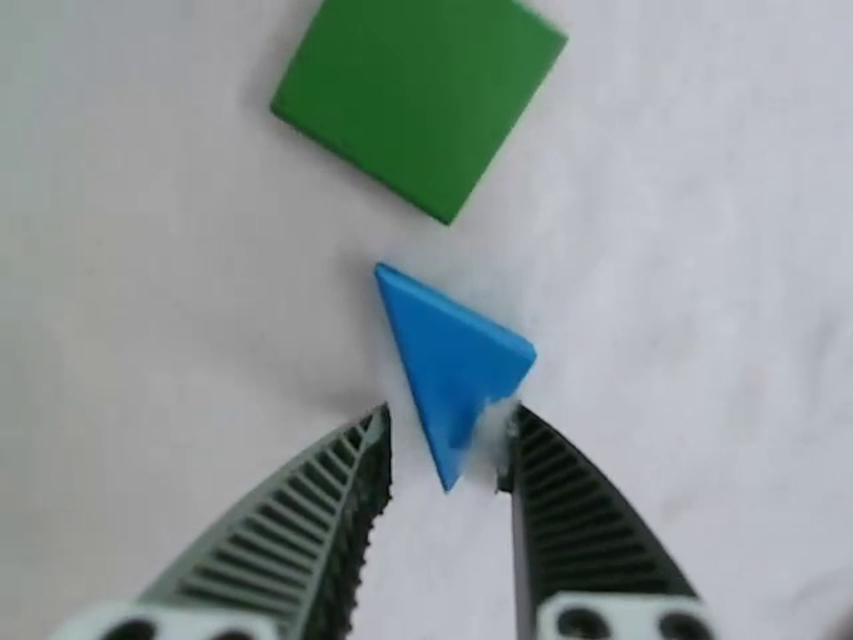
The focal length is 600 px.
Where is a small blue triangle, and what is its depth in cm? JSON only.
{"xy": [453, 354], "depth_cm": 11.3}
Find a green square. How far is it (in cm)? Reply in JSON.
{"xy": [417, 104], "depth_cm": 9.7}
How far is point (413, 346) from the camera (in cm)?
11.3
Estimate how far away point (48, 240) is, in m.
0.111
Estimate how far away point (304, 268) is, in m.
0.113
